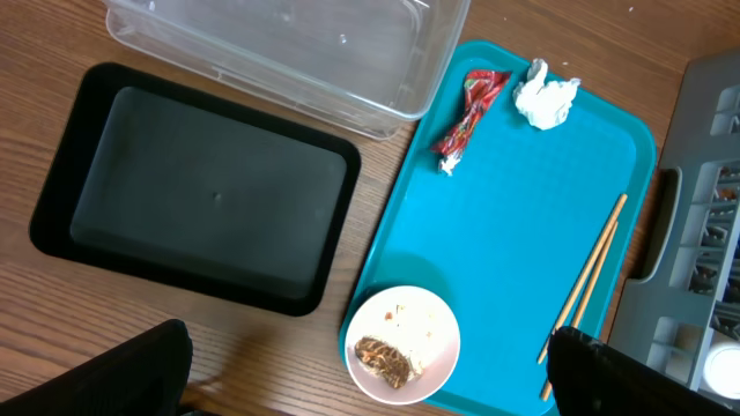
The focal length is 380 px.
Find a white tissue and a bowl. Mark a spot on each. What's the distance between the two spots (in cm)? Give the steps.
White tissue: pixel (544, 102), depth ≈ 42.9 cm
Bowl: pixel (401, 299), depth ≈ 41.0 cm
Gap in the image plane ≈ 27.6 cm
Depth gap = 42.9 - 41.0 = 1.9 cm
Straight-line distance = √(gap in the image plane² + depth gap²) = √(27.6² + 1.9²) = 27.7 cm
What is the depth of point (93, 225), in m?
0.37
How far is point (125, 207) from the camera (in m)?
0.38
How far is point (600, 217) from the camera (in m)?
0.48
